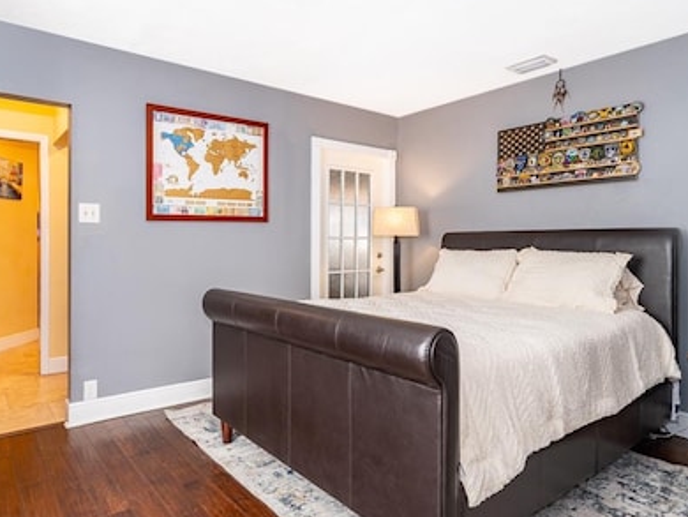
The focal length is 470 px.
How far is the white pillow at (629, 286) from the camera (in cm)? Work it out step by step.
Edges: (628, 268), (624, 309)
Physical size ~ 24.7 cm
Size in the image = sqrt((628 - 624)**2 + (309 - 268)**2) = 41 px
Depth = focal length * physical size / size in the image = 470 * 24.7 / 41 = 283.1 cm
